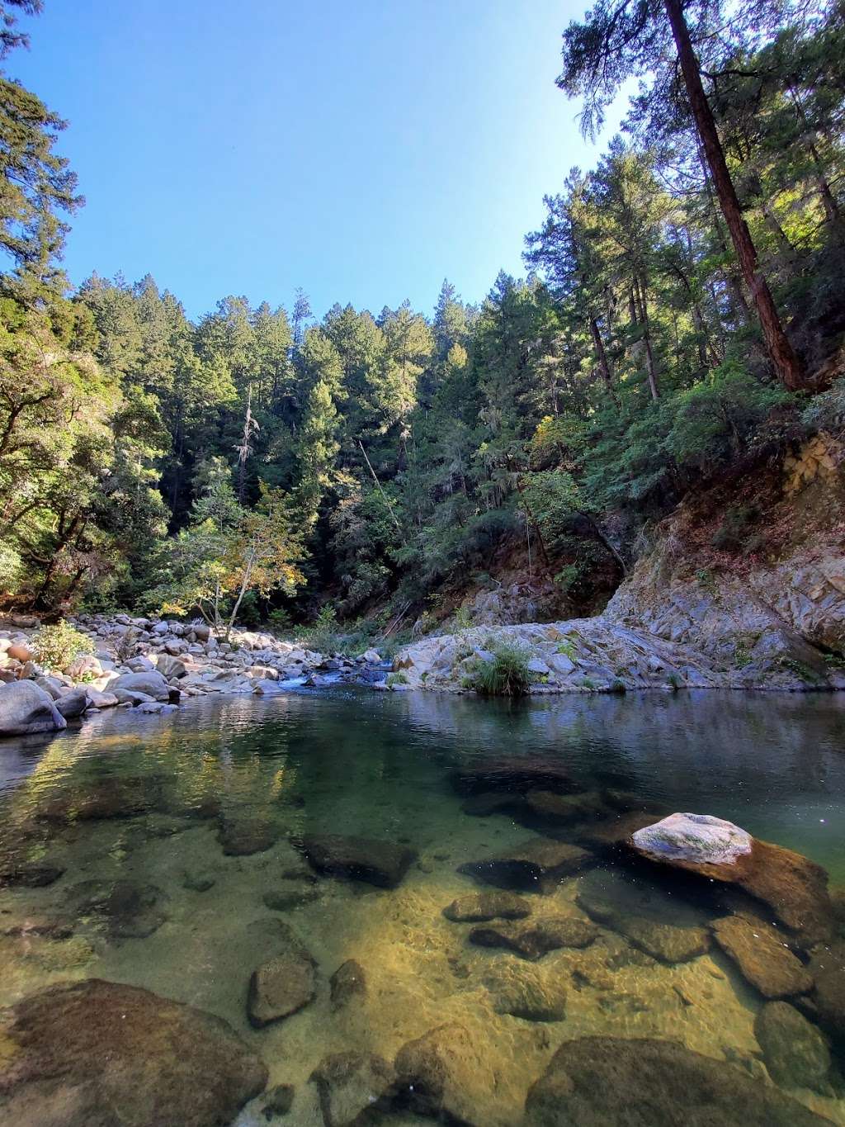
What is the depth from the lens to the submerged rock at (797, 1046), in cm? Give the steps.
Edge pixels: (778, 1001), (810, 1090)
True span across the view ≈ 33.0 cm
Apparent span = √((810 - 778)² + (1090 - 1001)²) = 95 px
Focal length ≈ 480 px
Depth = focal length × true span / apparent span = 480 × 33.0 / 95 = 166.7 cm
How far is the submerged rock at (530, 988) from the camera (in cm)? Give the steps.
Edge pixels: (484, 984), (567, 998)
True span across the view ≈ 34.7 cm
Apparent span = √((567 - 484)² + (998 - 984)²) = 84 px
Depth = focal length × true span / apparent span = 480 × 34.7 / 84 = 198.3 cm
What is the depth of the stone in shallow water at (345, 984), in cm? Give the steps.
Edge pixels: (347, 960), (347, 1004)
True span across the view ≈ 18.6 cm
Apparent span = 1004 - 960 = 44 px
Depth = focal length × true span / apparent span = 480 × 18.6 / 44 = 202.9 cm
